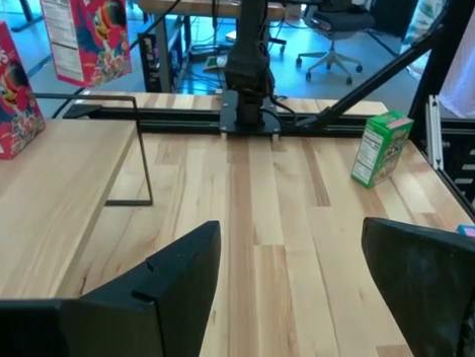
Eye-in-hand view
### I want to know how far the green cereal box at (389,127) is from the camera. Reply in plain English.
From the viewpoint of this photo, the green cereal box at (389,127) is 52.4 centimeters away.

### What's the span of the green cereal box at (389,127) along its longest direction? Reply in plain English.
The length of the green cereal box at (389,127) is about 13.6 centimeters.

